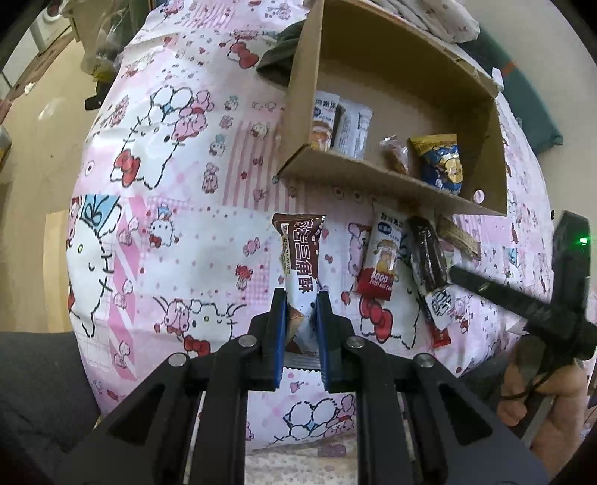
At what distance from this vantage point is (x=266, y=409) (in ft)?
0.536

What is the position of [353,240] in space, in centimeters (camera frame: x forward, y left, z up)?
(23.1, -5.4, -0.1)

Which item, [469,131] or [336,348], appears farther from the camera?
[469,131]

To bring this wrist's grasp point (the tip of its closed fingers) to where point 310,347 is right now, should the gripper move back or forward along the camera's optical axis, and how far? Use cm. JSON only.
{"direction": "back", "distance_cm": 3.0}

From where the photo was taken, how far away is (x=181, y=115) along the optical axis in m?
0.196

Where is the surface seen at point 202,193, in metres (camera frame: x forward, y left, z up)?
(0.190, 0.088, 0.041)

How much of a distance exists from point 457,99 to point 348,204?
25.6cm

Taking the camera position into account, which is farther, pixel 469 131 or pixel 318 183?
pixel 469 131

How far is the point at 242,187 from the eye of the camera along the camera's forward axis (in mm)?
204

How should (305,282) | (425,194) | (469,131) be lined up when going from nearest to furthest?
(305,282), (425,194), (469,131)

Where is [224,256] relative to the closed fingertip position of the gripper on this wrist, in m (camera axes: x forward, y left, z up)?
(0.057, 0.064, 0.020)

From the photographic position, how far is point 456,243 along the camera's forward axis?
0.272m

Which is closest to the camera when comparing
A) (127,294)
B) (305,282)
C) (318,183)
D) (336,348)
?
(336,348)

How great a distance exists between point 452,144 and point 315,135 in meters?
0.200

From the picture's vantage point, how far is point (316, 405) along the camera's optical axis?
0.176m

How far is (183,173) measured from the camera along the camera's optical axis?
0.608ft

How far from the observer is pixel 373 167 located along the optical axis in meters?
0.143

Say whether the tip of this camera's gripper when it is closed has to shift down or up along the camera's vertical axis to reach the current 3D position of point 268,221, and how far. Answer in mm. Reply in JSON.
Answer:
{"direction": "up", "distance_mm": 51}

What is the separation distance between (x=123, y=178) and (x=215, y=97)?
134 mm

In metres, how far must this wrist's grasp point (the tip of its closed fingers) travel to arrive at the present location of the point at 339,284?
0.094

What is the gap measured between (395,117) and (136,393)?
13.67 inches

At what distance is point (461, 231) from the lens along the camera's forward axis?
27.5cm

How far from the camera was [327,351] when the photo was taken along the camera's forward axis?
2.85 inches

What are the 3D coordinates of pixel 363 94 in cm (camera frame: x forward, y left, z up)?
(24.3, -8.1, 18.4)

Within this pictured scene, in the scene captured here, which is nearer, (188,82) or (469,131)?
(188,82)

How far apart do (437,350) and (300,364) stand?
23.0 centimetres

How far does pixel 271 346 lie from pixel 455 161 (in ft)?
0.994
